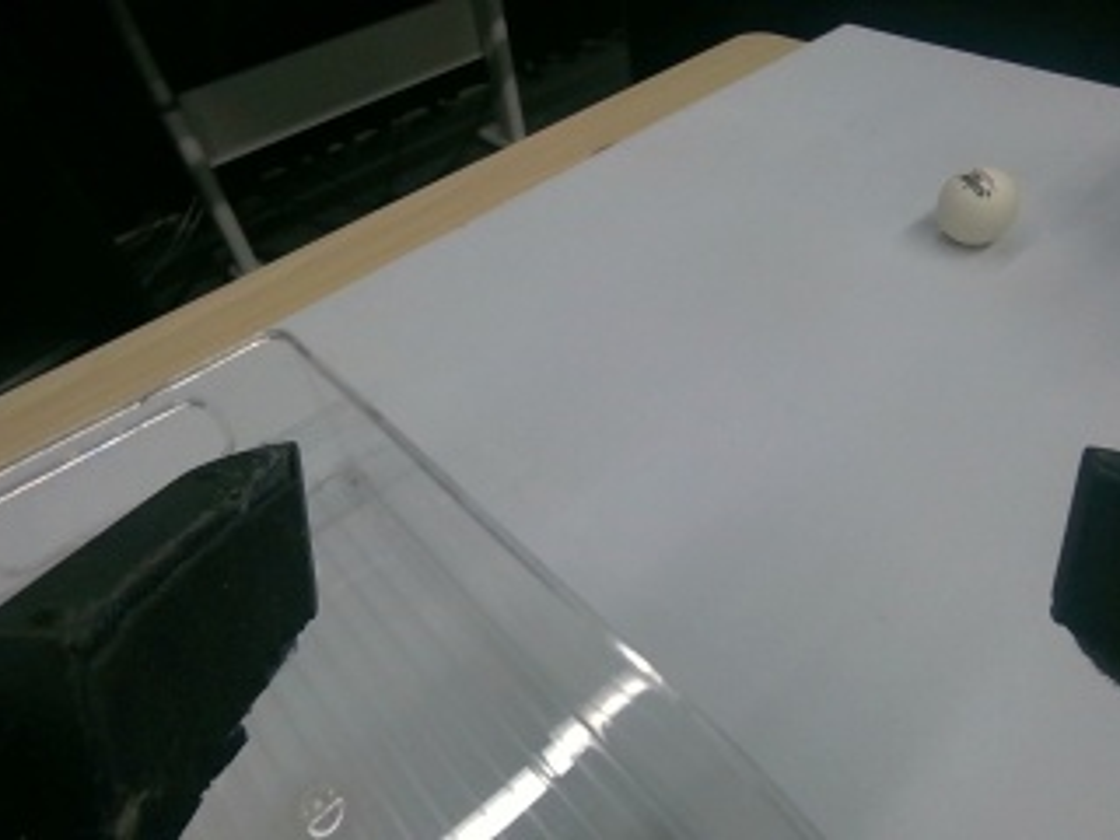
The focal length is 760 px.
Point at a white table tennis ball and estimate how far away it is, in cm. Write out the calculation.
Pixel: (974, 204)
Opposite edges: (976, 169), (976, 243)
Apparent size = 243 - 169 = 74 px
Physical size: about 3.7 cm
Distance = focal length * physical size / apparent size = 760 * 3.7 / 74 = 38.0 cm
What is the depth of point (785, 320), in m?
0.38
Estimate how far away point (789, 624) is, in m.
0.27
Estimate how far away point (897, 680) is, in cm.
25.3
